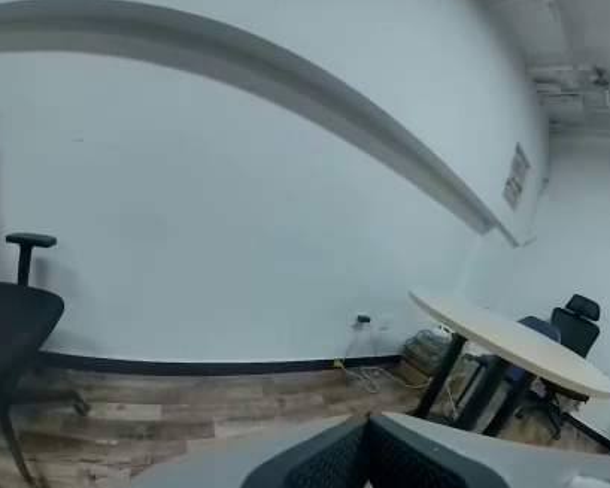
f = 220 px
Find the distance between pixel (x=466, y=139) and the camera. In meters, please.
1.191
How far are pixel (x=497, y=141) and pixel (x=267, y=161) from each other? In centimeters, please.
163.9
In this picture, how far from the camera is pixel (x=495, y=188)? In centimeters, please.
141.0
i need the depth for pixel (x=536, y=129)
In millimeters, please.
1511
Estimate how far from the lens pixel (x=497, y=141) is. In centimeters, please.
130.6
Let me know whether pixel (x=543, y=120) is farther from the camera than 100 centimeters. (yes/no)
Yes.
